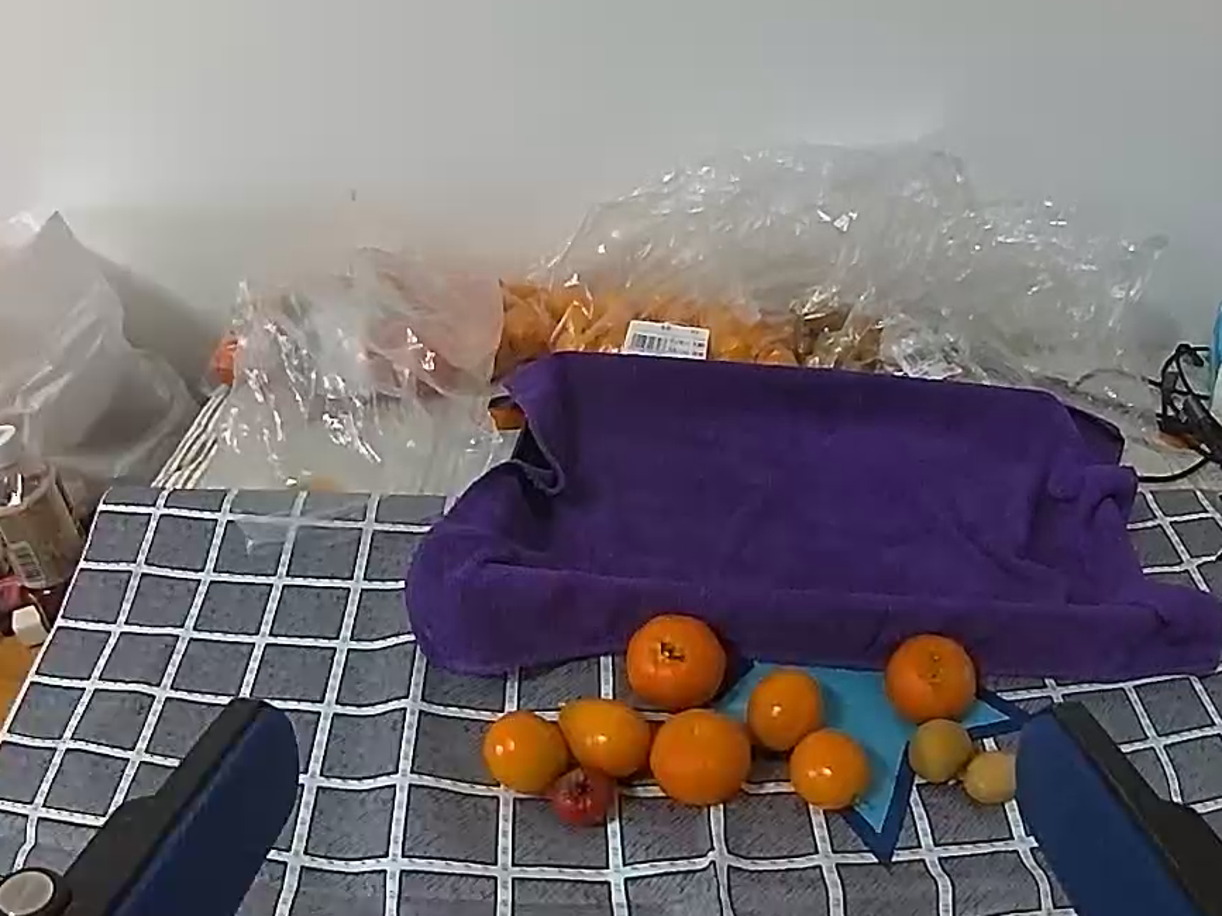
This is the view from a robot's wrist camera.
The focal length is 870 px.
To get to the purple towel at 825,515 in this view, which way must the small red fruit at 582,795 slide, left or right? Right
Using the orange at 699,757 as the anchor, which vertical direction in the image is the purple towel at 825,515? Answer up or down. Up
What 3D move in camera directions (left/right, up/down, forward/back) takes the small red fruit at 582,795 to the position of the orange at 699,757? Right: 0.045 meters, up: 0.014 meters, forward: 0.005 meters
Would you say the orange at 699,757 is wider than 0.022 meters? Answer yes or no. Yes
